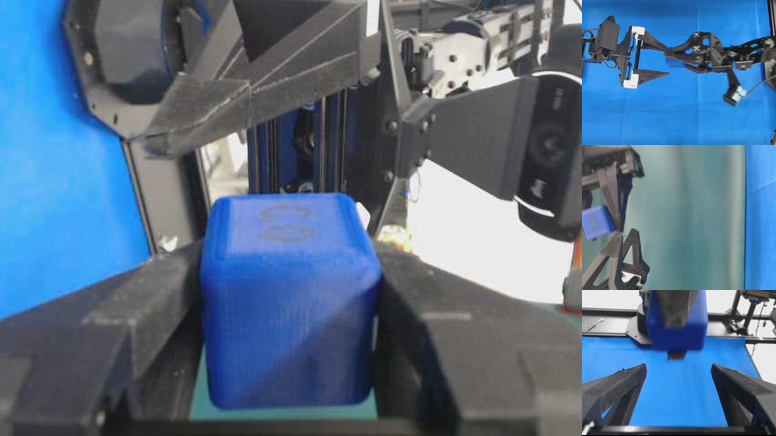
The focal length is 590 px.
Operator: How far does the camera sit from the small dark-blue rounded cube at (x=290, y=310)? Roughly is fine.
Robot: around 0.11 meters
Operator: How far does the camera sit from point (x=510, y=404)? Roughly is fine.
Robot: around 0.08 meters
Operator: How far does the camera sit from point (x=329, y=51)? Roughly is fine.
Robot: around 0.18 meters
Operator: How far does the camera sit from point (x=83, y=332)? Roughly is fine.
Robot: around 0.09 meters
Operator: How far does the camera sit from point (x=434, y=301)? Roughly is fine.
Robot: around 0.10 meters
